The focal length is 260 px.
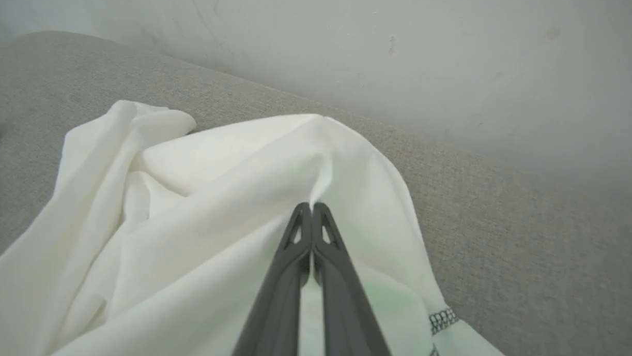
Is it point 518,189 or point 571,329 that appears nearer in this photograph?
point 571,329

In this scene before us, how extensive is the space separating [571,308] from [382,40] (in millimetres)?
266

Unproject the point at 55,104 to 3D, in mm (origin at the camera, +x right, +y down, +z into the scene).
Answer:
(-264, -74, 243)

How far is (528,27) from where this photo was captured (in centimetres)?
20.6

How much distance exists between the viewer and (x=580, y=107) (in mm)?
242

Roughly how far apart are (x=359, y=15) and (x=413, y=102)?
122 mm

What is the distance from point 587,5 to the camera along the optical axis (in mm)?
178

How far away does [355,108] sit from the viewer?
0.359m

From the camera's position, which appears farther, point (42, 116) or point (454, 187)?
point (42, 116)

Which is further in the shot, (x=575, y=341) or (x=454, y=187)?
(x=454, y=187)

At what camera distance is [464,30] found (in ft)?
0.745

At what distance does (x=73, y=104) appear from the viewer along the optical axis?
243mm

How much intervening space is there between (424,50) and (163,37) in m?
0.385

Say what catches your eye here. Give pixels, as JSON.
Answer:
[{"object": "garment", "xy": [216, 198]}]

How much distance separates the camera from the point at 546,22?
198 millimetres

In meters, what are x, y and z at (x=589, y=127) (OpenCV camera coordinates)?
(0.283, -0.052, 0.254)

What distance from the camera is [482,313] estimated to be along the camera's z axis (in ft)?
0.478
